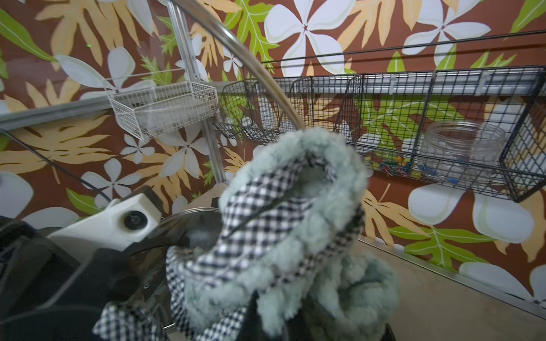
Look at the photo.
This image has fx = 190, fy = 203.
which nearer the surface at 142,237 vs the surface at 461,190 = The surface at 142,237
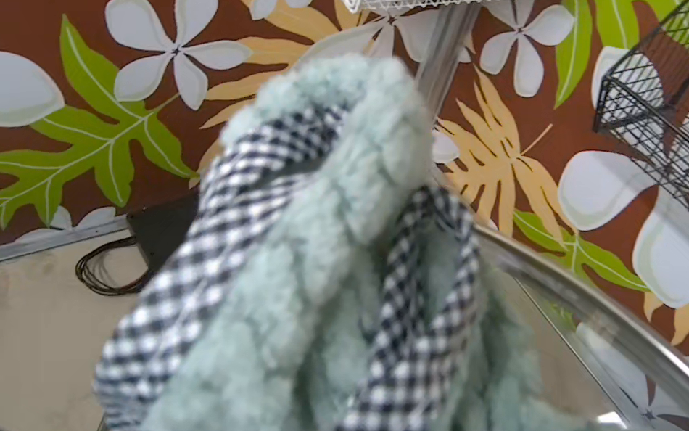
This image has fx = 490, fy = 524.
which nearer the surface at 246,237 vs the surface at 48,329 = The surface at 246,237
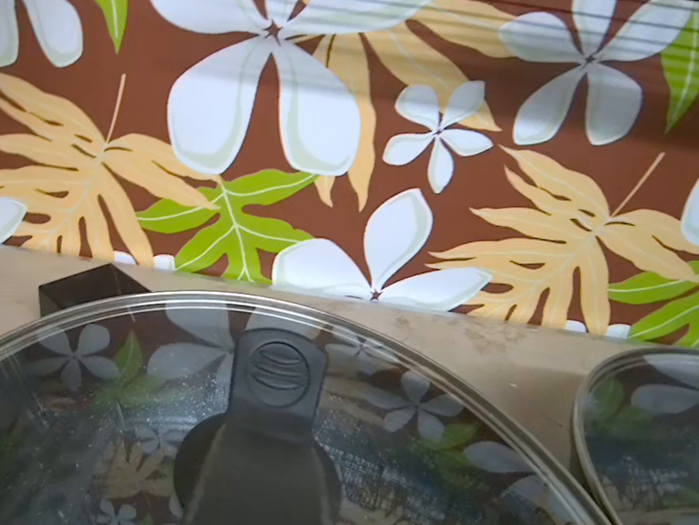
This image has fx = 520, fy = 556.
which nearer the surface at 532,481 vs the surface at 581,260 = The surface at 532,481
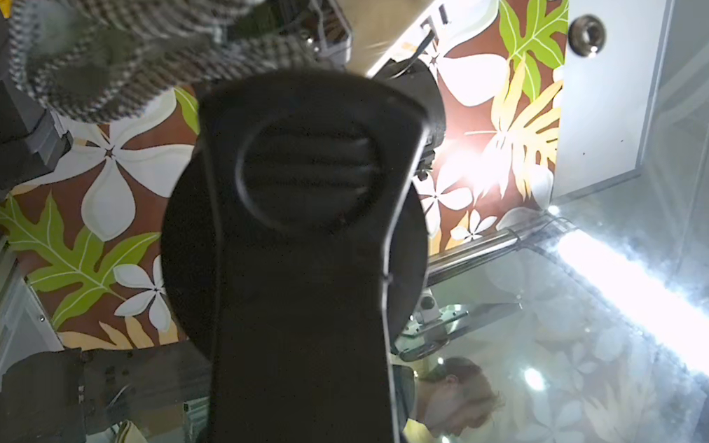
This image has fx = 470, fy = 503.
which nearer the surface at 108,337 vs the surface at 181,406 = The surface at 181,406
